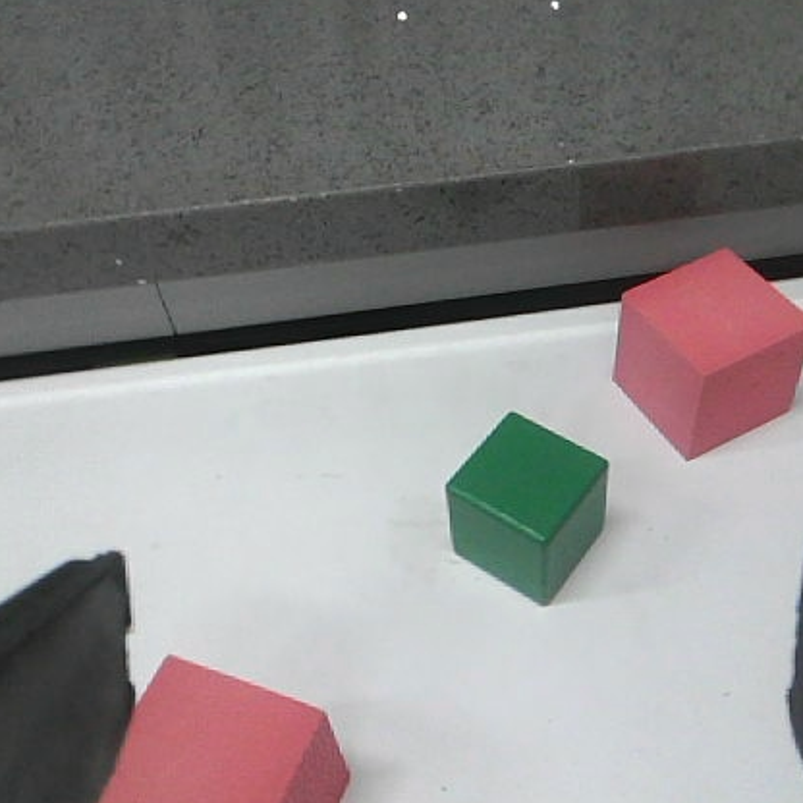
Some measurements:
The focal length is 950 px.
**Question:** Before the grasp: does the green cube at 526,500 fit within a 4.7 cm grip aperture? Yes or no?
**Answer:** no

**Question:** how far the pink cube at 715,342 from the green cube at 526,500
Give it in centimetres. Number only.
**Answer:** 11

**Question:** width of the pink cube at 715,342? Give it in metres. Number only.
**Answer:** 0.09

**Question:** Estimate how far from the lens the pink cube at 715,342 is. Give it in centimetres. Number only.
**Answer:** 40

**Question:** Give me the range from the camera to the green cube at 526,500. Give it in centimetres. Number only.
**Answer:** 37

